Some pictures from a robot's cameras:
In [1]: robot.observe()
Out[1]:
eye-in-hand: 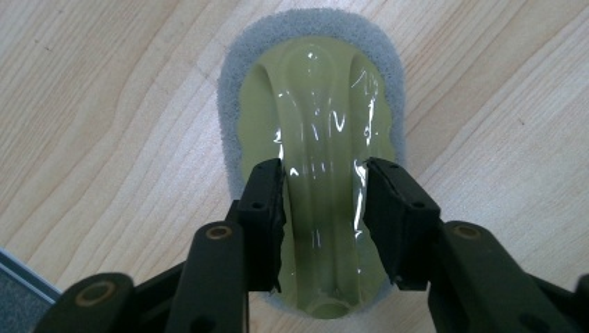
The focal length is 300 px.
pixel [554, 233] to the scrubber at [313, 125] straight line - 14.3 centimetres
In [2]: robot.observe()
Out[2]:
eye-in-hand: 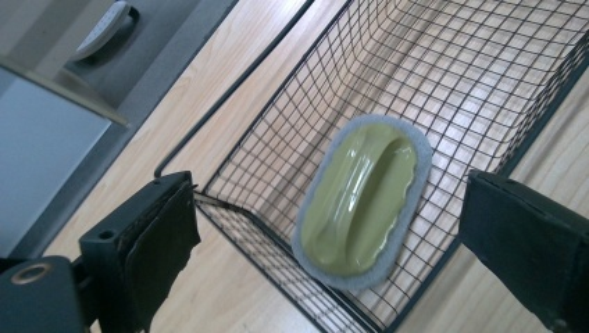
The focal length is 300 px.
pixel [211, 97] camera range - 35.0 centimetres
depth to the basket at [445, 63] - 25.7 centimetres
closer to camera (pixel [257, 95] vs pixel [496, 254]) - Pixel [496, 254]
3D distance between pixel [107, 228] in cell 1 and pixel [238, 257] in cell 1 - 13.3 centimetres
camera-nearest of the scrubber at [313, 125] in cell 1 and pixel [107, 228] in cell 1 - The scrubber at [313, 125] in cell 1
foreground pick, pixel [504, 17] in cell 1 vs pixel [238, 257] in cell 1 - Pixel [238, 257] in cell 1
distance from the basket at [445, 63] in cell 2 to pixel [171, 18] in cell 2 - 159.5 centimetres
